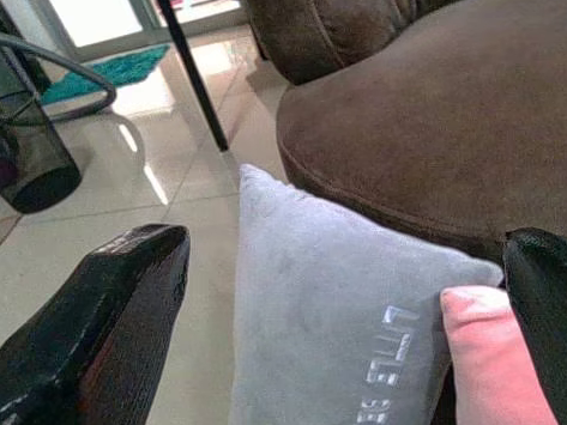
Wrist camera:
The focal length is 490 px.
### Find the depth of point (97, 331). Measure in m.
0.066

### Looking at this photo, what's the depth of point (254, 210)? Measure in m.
0.460

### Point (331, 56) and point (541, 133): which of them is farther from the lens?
point (331, 56)

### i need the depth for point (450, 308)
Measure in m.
0.331

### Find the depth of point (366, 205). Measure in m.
0.428

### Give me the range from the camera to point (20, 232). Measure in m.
1.256

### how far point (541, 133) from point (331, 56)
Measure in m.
0.281

